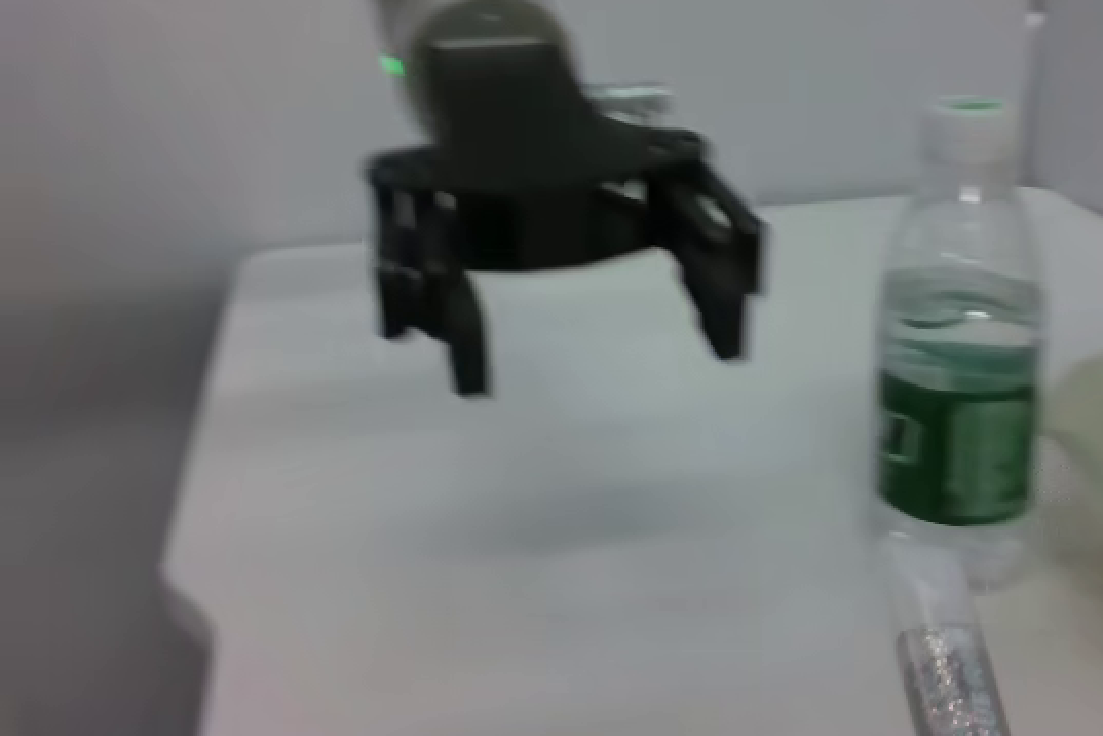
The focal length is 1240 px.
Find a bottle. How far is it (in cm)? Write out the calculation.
Pixel: (960, 292)
Opposite edges: (879, 340), (1041, 346)
Span in the image = sqrt((1041 - 879)^2 + (346 - 340)^2) = 162 px
Physical span: about 5.6 cm
Distance from the camera = focal length * physical span / span in the image = 1240 * 5.6 / 162 = 42.9 cm
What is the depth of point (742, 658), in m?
0.425
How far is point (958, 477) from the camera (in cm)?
44.3
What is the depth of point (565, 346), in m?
0.679
